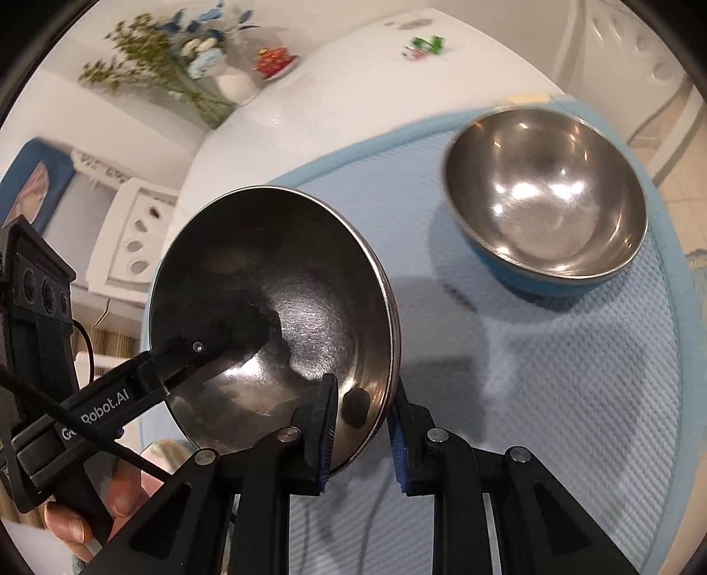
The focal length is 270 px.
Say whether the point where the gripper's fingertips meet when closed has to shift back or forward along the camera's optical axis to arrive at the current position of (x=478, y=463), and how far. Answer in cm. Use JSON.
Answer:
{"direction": "back", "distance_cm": 6.4}

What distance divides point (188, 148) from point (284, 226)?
0.806 meters

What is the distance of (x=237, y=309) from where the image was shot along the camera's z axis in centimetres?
13.9

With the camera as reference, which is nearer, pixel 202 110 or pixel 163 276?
pixel 163 276

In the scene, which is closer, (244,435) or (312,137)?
(244,435)

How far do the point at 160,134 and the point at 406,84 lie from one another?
69.0cm

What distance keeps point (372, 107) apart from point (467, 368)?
13.33 inches

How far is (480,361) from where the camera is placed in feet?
0.537

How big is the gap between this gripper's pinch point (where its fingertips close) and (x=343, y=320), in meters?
0.035

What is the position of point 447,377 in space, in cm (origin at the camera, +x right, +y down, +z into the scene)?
(6.1, 4.3, 17.1)

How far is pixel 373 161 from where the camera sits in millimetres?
244

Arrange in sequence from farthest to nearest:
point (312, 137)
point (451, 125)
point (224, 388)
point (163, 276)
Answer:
point (312, 137)
point (451, 125)
point (224, 388)
point (163, 276)

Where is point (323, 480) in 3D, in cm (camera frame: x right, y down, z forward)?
(-0.9, 4.7, 6.6)

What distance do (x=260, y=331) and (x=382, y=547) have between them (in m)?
0.191

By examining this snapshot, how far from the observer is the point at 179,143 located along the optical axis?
55.8 cm

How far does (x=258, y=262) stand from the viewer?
0.134m

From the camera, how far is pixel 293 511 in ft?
0.655

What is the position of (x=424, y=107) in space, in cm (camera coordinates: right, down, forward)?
(8.1, -24.4, 24.6)

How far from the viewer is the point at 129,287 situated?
19.34 inches

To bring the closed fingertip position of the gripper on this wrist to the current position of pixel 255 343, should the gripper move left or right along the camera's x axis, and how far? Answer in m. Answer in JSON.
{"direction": "left", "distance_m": 0.057}

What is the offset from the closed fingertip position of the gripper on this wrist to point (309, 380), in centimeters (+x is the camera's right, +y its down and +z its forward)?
(-2.6, -0.1, 1.4)

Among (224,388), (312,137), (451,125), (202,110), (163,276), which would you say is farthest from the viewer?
(202,110)

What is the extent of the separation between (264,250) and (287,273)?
0.055 feet

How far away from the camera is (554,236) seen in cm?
13.3

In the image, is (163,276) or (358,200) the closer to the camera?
(163,276)

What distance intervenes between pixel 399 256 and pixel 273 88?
0.645 metres

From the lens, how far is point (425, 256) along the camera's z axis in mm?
198
